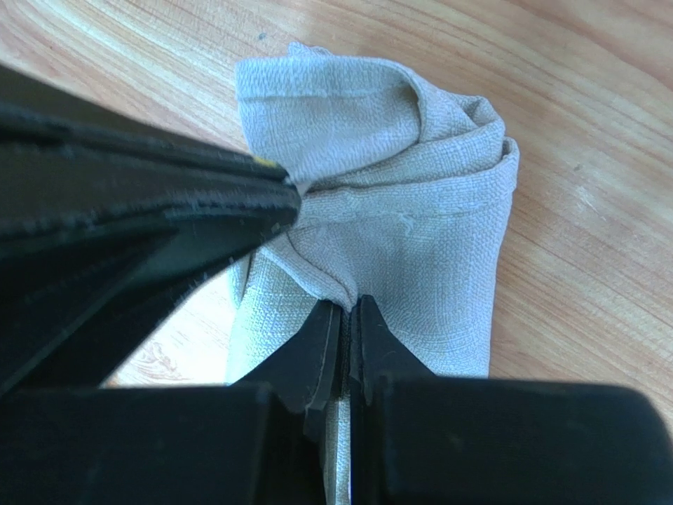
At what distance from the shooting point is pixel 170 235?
7.8cm

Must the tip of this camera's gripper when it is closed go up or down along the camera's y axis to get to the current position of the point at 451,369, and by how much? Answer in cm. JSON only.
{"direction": "down", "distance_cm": 1.8}

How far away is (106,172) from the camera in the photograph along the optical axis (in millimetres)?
65

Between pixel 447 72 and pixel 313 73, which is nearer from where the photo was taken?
pixel 313 73

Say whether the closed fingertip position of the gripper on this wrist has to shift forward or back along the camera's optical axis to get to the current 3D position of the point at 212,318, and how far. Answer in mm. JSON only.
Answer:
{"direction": "forward", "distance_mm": 46}

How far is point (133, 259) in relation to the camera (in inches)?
2.99

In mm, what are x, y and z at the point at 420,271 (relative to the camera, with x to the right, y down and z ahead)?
(24, 5, 129)

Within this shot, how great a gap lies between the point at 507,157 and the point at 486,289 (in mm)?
38

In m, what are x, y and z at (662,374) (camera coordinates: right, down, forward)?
(0.104, 0.039, 0.141)

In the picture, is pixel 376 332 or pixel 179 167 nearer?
pixel 179 167

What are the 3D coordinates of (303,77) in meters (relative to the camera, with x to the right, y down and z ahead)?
(-0.008, -0.044, 0.113)

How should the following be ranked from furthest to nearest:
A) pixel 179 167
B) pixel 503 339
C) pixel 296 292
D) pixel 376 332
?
pixel 503 339 → pixel 296 292 → pixel 376 332 → pixel 179 167

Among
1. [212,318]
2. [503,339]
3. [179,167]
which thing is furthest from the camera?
[212,318]

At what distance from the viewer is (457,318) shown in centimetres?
13.0

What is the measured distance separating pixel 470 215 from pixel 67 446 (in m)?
0.107

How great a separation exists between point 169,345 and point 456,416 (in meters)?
0.198

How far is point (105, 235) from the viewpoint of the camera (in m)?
0.066

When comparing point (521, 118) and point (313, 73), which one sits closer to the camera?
point (313, 73)

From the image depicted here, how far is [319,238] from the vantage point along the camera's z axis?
12.8 centimetres

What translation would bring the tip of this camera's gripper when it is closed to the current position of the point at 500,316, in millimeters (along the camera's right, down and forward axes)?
(54, 5, 4)

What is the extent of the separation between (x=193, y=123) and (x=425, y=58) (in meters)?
0.088

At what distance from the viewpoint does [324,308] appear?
0.409 ft

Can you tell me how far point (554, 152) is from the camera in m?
0.133

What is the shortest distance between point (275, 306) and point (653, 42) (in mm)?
125

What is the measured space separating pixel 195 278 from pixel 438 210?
0.064m

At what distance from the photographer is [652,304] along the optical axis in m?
0.136

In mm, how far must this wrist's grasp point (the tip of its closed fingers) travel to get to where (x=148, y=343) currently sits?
113
